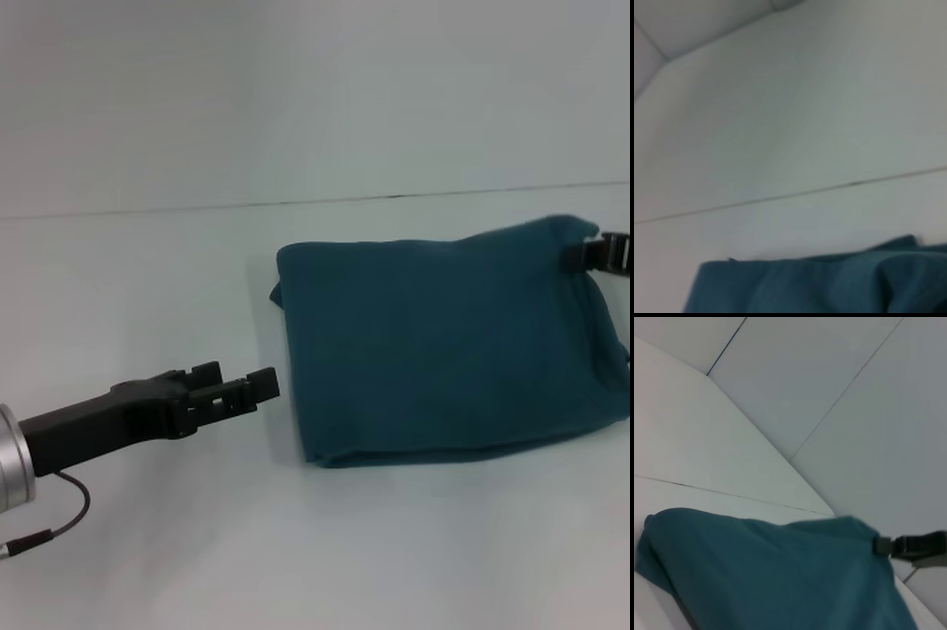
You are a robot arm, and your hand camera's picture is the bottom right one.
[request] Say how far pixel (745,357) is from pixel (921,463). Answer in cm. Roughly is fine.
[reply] 56 centimetres
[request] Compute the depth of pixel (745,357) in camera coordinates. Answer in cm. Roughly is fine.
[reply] 108 centimetres
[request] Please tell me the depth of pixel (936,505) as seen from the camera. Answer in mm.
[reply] 769 millimetres
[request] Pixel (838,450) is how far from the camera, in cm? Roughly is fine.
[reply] 90 centimetres
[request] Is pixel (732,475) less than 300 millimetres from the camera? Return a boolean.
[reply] False
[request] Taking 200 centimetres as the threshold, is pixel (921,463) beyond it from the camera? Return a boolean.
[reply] False
